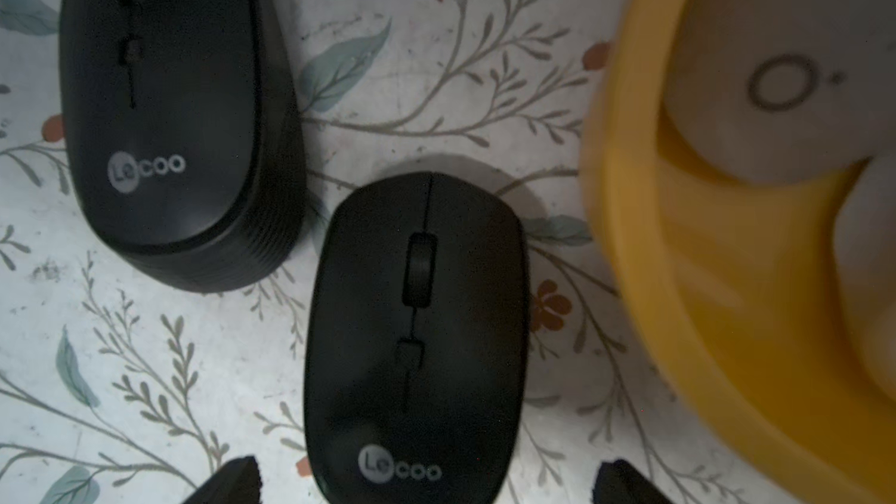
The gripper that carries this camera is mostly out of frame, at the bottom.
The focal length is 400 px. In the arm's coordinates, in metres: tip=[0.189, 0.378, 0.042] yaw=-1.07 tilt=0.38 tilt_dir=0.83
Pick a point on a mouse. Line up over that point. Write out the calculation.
Mouse: at (419, 312)
Spot straight below the gripper: (436, 467)
Gap right in the picture ≈ -0.006 m
Gap up in the picture ≈ 0.035 m
Picture right, in the arm's axes = (cos(yaw), sin(yaw)) = (cos(-1.07), sin(-1.07)) = (0.480, -0.877)
Picture up, in the arm's axes = (-sin(yaw), cos(yaw)) = (0.877, 0.480)
Move = gap right × picture right + gap up × picture up = -0.006 × (0.480, -0.877) + 0.035 × (0.877, 0.480) = (0.028, 0.022) m
New position = tip + move = (0.189, 0.378) + (0.028, 0.022) = (0.217, 0.400) m
Length of the move = √(0.028² + 0.022²) = 0.036 m
Lined up already (within 0.02 m)? 0.036 ≥ 0.02, so no
